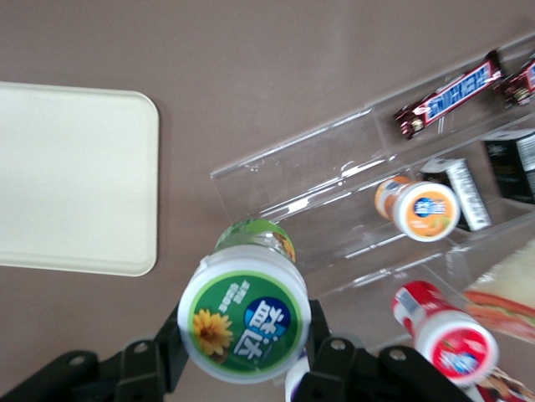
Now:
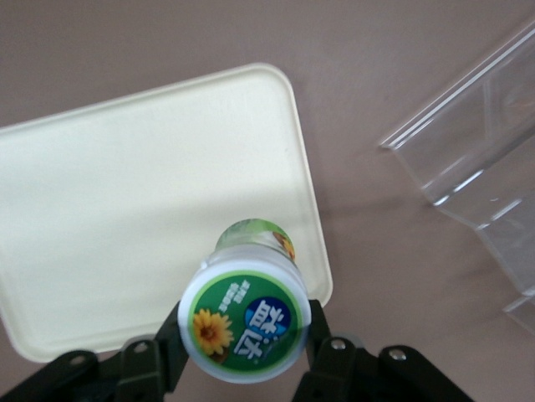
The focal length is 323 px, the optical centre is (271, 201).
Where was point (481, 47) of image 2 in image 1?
[293, 126]
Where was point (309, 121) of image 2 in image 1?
[168, 141]
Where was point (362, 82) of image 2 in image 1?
[209, 125]
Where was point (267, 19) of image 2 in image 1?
[155, 63]
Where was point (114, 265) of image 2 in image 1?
[2, 202]
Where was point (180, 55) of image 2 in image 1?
[89, 68]
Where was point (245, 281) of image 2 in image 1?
moved
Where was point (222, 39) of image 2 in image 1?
[121, 67]
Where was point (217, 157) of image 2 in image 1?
[98, 146]
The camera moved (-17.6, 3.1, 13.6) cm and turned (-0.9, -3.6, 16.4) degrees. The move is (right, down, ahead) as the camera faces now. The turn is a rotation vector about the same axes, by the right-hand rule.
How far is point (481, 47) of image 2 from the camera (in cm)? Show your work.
Match in image 1: (293, 126)
Lens distortion: small
With the camera's turn undone = (293, 126) rotated by (0.9, 3.6, -16.4) degrees = (290, 114)
Shift in x = 290 - 481 = -191 px
Pixels from centre = 290 - 271 = 19 px
Depth = (focal length * move right - pixels from centre * move ahead) / shift = (323 * (-17.6) - 19 * 13.6) / (-191) = (-5684.8 - 258.4) / (-191) = -5943.2 / (-191) = 31.1 cm
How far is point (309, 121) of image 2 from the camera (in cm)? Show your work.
Match in image 1: (168, 141)
Lens distortion: small
With the camera's turn undone = (168, 141) rotated by (0.9, 3.6, -16.4) degrees = (176, 165)
Shift in x = 176 - 309 = -133 px
Pixels from centre = 176 - 271 = -95 px
Depth = (focal length * move right - pixels from centre * move ahead) / shift = (323 * (-17.6) - (-95) * 13.6) / (-133) = (-5684.8 - (-1292)) / (-133) = -4392.8 / (-133) = 33.0 cm
